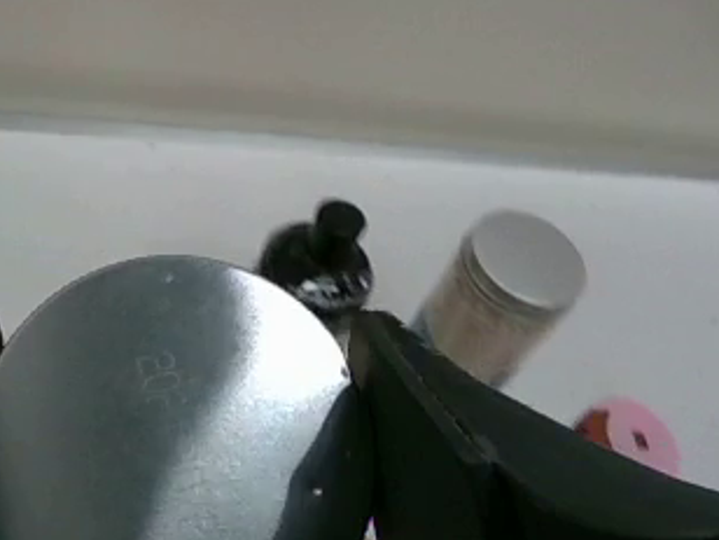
1. whats closer to the camera point (556, 10) or point (346, 534)
Looks like point (346, 534).
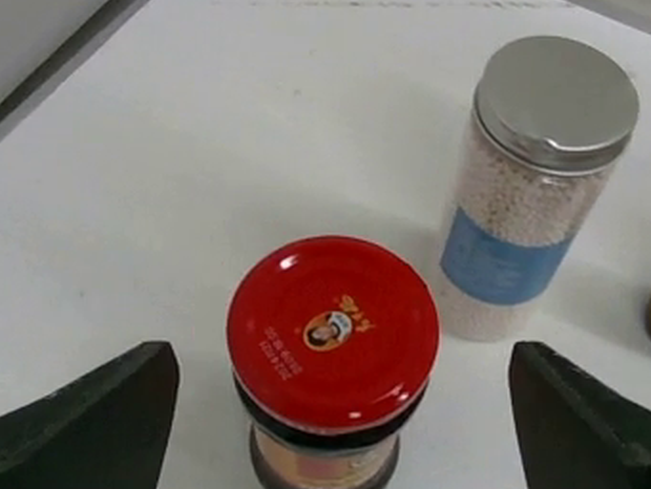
2. whats closer to the camera point (413, 352) or point (617, 423)
Looks like point (617, 423).
